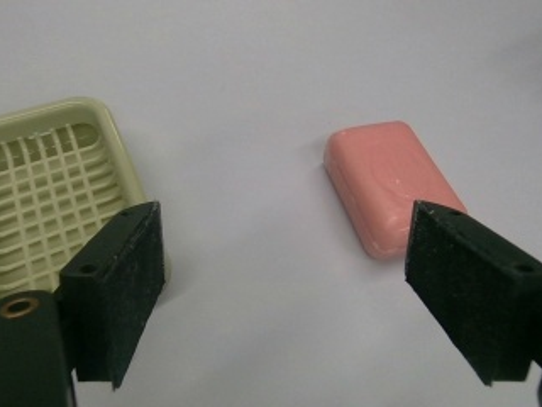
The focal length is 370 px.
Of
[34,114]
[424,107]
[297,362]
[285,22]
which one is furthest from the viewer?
[285,22]

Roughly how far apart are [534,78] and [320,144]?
0.204 meters

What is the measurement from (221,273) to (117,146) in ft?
0.280

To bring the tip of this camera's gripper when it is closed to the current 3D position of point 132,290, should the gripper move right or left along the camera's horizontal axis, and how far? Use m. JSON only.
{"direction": "left", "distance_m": 0.032}

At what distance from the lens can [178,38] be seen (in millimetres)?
293

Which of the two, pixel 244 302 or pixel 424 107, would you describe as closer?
pixel 244 302

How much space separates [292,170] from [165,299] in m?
0.108

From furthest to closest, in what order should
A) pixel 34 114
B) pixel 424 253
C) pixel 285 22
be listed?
1. pixel 285 22
2. pixel 34 114
3. pixel 424 253

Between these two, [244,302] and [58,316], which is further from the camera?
[244,302]

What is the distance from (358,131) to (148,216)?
157mm

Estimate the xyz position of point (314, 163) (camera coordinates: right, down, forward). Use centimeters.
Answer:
(2.7, -2.5, 23.7)

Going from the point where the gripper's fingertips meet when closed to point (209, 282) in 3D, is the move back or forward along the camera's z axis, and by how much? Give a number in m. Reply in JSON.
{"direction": "forward", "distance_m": 0.072}

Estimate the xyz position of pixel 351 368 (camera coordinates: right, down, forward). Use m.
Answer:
(0.037, 0.076, 0.171)

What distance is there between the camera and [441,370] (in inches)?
6.89

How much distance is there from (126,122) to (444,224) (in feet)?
0.692

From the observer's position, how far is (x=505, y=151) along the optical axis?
261mm

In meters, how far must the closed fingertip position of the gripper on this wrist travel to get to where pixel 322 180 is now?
0.122

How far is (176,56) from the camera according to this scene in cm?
28.1

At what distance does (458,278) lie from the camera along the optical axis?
0.273 ft

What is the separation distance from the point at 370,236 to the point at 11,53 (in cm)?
28.7

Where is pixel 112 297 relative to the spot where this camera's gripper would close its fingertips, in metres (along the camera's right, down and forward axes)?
(-0.032, 0.010, -0.046)

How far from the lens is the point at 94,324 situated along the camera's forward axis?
6.6cm

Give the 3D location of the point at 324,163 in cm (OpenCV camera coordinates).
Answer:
(3.3, -2.5, 23.0)

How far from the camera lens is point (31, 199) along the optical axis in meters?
0.185

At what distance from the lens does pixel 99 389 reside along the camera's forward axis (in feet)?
0.502

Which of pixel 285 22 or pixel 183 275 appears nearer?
pixel 183 275

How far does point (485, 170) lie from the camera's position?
25.0 centimetres
